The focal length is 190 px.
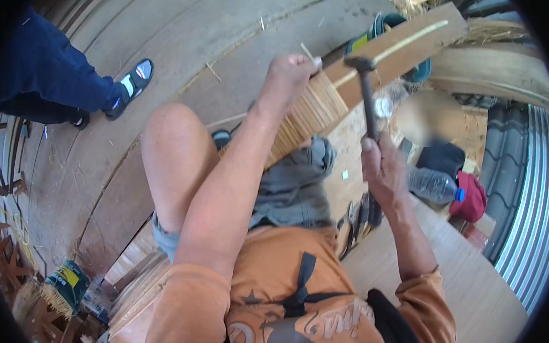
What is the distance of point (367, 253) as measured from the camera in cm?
52.8

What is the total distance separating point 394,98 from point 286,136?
17.83 inches

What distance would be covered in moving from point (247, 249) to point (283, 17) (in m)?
0.906

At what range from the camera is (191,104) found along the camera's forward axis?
2.146ft

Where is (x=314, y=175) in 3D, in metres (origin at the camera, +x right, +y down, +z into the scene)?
(0.071, 0.008, 0.336)

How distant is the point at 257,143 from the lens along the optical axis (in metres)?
0.234

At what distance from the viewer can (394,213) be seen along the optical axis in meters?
0.234

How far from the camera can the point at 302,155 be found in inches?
12.88

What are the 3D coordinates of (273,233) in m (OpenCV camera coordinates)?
(-0.001, 0.103, 0.310)

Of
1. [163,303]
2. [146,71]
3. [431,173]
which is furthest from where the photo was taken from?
[146,71]

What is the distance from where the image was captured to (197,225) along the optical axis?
0.198m

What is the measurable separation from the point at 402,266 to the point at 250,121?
36.0cm

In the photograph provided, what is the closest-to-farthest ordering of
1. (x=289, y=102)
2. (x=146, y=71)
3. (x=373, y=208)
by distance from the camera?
(x=289, y=102) < (x=373, y=208) < (x=146, y=71)

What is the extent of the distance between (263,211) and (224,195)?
0.434ft

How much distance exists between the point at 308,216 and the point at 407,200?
0.566ft

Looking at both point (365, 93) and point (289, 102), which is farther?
point (289, 102)

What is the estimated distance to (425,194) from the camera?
0.396 m

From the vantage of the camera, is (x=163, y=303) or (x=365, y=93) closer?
(x=163, y=303)

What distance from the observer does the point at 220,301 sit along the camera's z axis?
6.53 inches

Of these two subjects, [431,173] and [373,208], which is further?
[431,173]

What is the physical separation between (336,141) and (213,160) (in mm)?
342

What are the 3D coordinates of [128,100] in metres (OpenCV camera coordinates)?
(-0.577, -0.286, 0.558)

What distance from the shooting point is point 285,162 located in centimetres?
32.9
